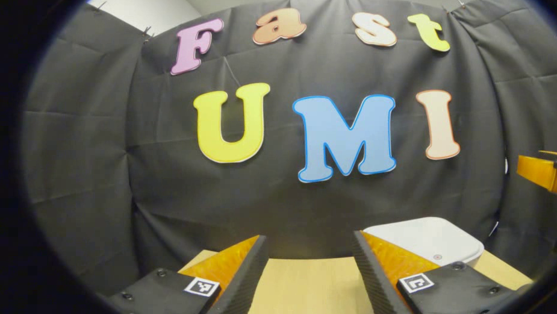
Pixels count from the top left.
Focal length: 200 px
the black cloth wall at <313, 211> z-depth = 0.61 meters
the light wooden table at <313, 296> camera range = 0.43 meters
the point at <239, 119> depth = 0.66 meters
the point at <195, 54> distance from viewpoint = 0.68 meters
depth to the point at <377, 211> = 0.59 meters
point-to-point distance the black cloth wall at <313, 211>–the light wooden table at <313, 296> = 0.33 meters
the point at <258, 200> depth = 0.63 meters
